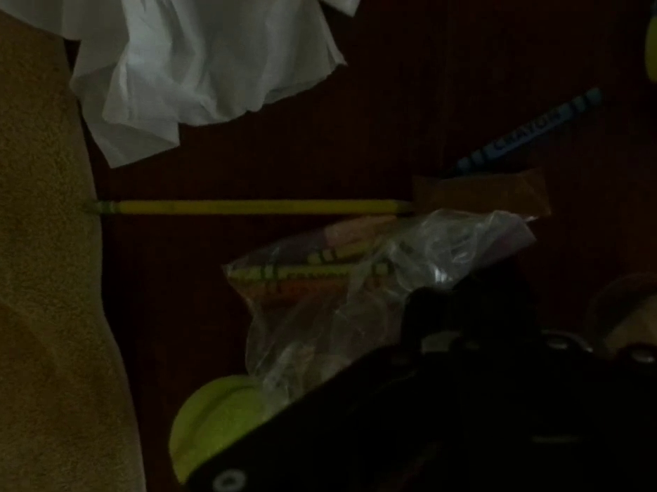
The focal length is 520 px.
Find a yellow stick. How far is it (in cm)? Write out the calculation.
Pixel: (251, 207)
Endpoints: (95, 207), (410, 207)
Apparent span = 410 − 95 = 315 px
Real span ≈ 16.4 cm
Depth = focal length × real span ÷ apparent span = 520 × 16.4 ÷ 315 = 27.1 cm
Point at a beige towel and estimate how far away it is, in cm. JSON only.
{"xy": [19, 295], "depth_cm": 26.4}
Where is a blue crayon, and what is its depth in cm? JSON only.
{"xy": [529, 129], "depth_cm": 24.6}
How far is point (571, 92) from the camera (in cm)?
24.2
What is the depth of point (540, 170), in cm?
25.4
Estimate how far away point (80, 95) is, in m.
0.253
